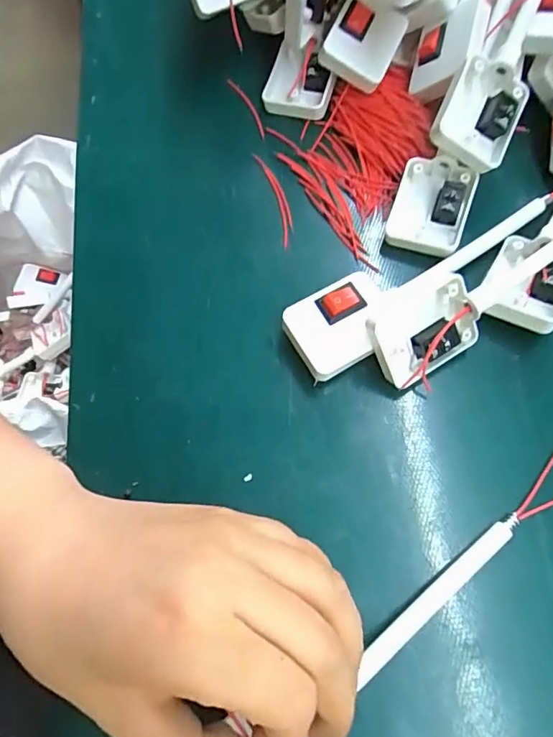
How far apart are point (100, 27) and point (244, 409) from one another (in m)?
0.29

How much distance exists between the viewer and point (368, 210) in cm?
28.5

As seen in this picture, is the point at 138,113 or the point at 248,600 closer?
the point at 248,600

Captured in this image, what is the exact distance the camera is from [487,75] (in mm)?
264

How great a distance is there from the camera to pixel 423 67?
294 millimetres

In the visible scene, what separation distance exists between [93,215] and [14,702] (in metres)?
0.24

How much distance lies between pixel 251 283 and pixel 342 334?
5.9 cm

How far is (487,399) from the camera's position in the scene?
9.70 inches

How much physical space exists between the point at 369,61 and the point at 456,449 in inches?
8.54

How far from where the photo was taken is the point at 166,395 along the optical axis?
250mm

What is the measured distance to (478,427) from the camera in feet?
0.79

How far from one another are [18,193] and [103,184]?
235 millimetres

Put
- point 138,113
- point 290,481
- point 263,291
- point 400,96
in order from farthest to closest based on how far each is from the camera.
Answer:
point 138,113 → point 400,96 → point 263,291 → point 290,481

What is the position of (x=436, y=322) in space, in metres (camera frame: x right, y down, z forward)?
(0.074, -0.021, 0.242)

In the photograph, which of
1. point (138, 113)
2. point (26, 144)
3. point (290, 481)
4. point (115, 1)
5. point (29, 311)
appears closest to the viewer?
point (290, 481)

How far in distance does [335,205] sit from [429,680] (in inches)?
8.98

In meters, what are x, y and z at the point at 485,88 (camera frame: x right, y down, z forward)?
(0.107, -0.143, 0.266)

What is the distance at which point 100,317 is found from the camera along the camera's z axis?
26.6cm

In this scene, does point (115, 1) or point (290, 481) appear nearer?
point (290, 481)

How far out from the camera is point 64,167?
1.542 feet

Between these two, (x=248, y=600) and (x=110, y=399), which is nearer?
(x=248, y=600)

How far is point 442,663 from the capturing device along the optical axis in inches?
8.03

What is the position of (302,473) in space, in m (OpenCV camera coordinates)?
(0.012, 0.047, 0.234)
